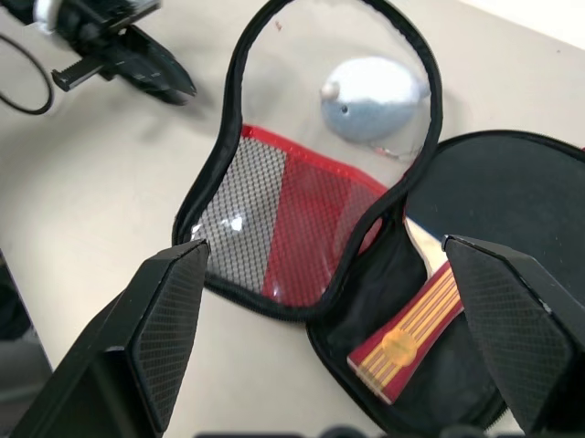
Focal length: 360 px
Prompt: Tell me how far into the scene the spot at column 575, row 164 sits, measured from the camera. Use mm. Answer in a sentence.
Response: The spot at column 575, row 164 sits 295 millimetres from the camera.

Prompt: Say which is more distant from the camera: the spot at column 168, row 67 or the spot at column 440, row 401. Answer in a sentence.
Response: Of the spot at column 168, row 67 and the spot at column 440, row 401, the camera is farther from the spot at column 168, row 67.

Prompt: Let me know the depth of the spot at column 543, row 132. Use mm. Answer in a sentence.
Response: Measured from the camera, the spot at column 543, row 132 is 334 millimetres away.

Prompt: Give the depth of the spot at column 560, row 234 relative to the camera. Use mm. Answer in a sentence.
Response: As far as I can tell, the spot at column 560, row 234 is 259 millimetres from the camera.

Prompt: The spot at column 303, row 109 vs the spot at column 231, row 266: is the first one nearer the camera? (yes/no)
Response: no

